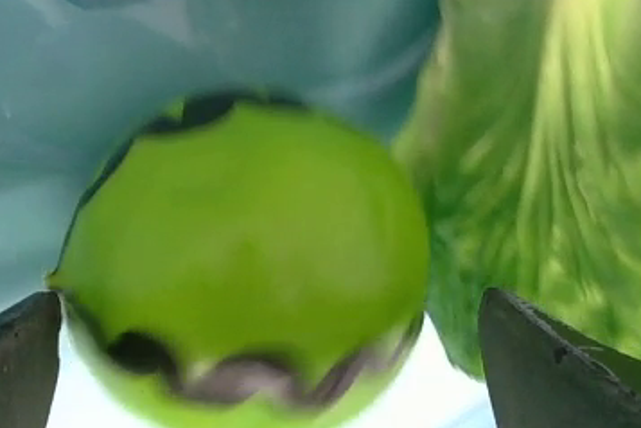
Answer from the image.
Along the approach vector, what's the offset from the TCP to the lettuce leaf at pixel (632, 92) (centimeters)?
3.7 cm.

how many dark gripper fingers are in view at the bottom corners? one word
Two

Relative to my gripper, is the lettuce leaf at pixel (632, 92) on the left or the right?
Right.

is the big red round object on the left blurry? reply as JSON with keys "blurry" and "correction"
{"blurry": true, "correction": "the round object is green, not red"}

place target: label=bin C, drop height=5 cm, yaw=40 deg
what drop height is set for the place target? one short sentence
The drop height is 5 cm.

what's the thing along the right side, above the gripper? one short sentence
It looks like a green, veined lettuce leaf.

